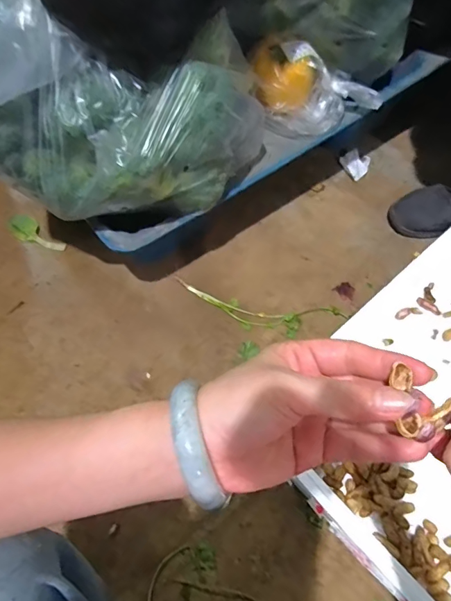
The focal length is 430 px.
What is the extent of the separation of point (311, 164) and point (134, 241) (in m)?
0.442

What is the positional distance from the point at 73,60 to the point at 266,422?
0.504 m

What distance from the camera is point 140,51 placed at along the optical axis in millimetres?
498

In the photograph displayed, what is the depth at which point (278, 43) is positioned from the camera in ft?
2.196

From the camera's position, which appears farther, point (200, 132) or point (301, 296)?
point (301, 296)

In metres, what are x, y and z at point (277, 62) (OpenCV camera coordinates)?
(0.082, -0.376, 0.677)

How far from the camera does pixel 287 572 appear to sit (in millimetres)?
567

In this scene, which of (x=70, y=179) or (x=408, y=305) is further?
(x=408, y=305)

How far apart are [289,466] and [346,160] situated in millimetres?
779

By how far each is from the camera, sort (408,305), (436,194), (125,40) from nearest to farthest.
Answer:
(125,40) < (408,305) < (436,194)

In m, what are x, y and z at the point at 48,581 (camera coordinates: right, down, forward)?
(-0.102, 0.161, 0.246)

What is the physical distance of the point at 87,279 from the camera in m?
0.762

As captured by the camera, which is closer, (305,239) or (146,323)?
(146,323)

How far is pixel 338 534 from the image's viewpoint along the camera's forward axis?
0.541 m

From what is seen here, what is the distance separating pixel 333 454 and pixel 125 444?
114mm

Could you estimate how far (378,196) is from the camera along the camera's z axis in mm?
860

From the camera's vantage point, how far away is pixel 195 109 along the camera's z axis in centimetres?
52.6

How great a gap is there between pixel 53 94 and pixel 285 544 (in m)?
0.652

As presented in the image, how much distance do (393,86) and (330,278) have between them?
367mm

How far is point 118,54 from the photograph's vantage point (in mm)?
497

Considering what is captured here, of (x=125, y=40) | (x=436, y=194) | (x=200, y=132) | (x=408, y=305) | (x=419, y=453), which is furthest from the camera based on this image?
(x=436, y=194)

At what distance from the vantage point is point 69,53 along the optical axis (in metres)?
0.510

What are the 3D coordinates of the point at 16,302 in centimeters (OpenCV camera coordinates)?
(-36.2, 0.4, 74.3)
